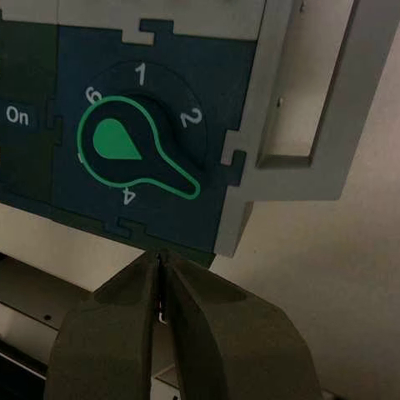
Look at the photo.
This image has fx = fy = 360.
Which is farther out, pixel (33, 187) or pixel (332, 291)?
Answer:
pixel (332, 291)
Is the separation between pixel (229, 150) and the camera under 3.1 inches? Reply YES or NO.
Answer:
NO
From where this photo was taken, how far away is the knob at (130, 154)?
Answer:
about 6.2 inches
how about pixel (118, 207), is it farther than 20 inches from the camera
Reply YES or NO.
Answer:
NO
What distance is pixel (388, 189) from the camera at?
Answer:
about 9.4 inches
What's the distance from my viewpoint to pixel (15, 181)?
Answer:
about 8.1 inches
Find the depth of pixel (12, 245).
Answer:
about 13.2 inches
